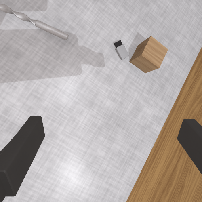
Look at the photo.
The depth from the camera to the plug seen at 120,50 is 25.2 centimeters.
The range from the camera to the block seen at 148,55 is 23.2 centimeters.
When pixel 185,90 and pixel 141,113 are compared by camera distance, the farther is pixel 185,90.
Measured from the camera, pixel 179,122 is 107.7 centimeters away.
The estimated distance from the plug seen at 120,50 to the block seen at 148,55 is 4.9 centimeters.
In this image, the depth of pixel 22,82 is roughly 20.9 centimeters.
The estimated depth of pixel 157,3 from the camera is 28.8 centimeters.
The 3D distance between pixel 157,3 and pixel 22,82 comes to 29.7 centimeters.
